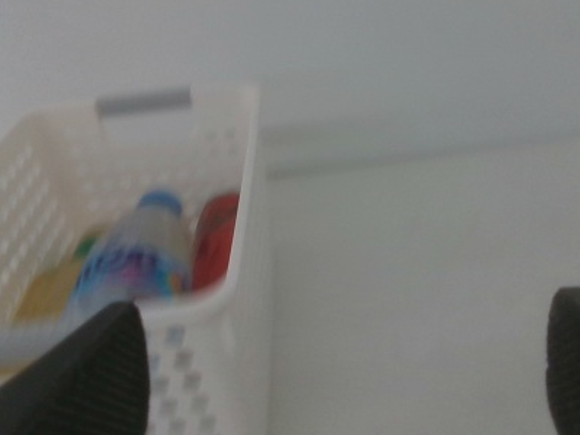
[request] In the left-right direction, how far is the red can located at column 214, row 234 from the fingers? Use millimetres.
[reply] 80 mm to the left
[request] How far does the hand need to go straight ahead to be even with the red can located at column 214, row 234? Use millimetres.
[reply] around 302 mm
